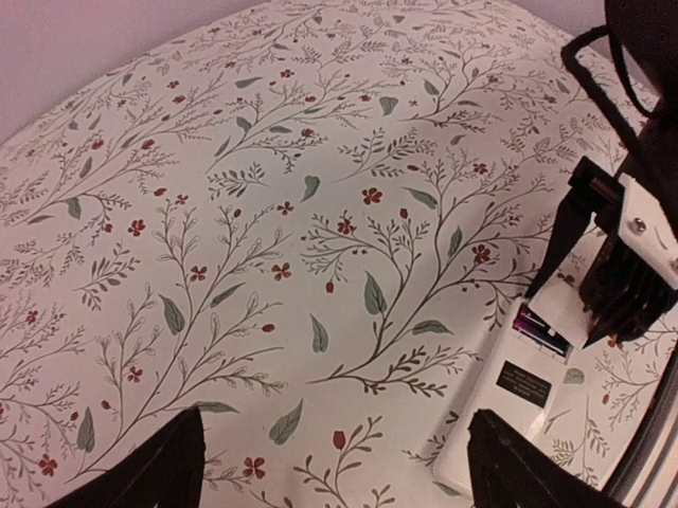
### Is it point (446, 163) or point (650, 273) that's farther from the camera? Tell me briefly.
Point (446, 163), by depth.

### Report the point-to-point distance between point (650, 273) and point (88, 43). Tell me briefly.
Looks like 62.3 centimetres.

### What is the direct line distance between point (138, 261) and point (288, 301)? Tell me briefly.
Roughly 12.8 centimetres.

### how far apart point (196, 248) and point (364, 253)
Tell me briefly.
About 12.7 centimetres, straight-line.

### What distance separates point (288, 301) from the camera? Tell me briefly.
It's 24.0 centimetres away.

### Depth-wise, point (88, 43) or point (364, 253): which comes first? Tell me briefly.
It's point (364, 253).

### Say the depth of point (196, 248). Tell me briefly.
I'd estimate 26.2 centimetres.

